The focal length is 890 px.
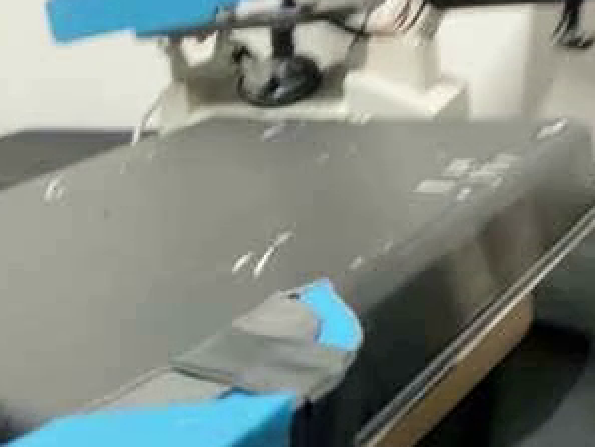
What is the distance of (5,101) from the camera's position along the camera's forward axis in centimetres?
131.2

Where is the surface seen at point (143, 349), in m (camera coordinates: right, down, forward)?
(-0.048, 0.040, 0.277)

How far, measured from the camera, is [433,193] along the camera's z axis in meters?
0.402

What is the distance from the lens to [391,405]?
319 millimetres

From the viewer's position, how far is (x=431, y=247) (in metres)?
0.355

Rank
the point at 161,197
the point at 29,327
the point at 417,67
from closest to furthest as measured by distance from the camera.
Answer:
the point at 29,327 < the point at 161,197 < the point at 417,67

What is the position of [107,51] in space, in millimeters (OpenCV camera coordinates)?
(-261, -237, 1203)

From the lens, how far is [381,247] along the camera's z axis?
13.58 inches

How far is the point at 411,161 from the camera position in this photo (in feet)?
1.493

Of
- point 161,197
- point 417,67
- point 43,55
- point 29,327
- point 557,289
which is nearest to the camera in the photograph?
point 29,327

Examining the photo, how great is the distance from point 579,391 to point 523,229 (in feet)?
0.292

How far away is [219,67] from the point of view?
774mm

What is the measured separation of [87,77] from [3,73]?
0.525 feet

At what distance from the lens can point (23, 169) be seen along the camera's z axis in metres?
1.066

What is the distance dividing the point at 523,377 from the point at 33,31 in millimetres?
991

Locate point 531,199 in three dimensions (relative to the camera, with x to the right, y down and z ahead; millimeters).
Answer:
(106, -11, 428)

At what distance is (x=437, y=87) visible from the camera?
73.5 cm

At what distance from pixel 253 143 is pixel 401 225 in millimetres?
187

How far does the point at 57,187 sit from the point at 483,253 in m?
0.234

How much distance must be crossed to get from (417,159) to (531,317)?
0.438 ft

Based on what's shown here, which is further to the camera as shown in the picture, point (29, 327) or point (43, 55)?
point (43, 55)

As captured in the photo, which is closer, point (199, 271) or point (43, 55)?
point (199, 271)
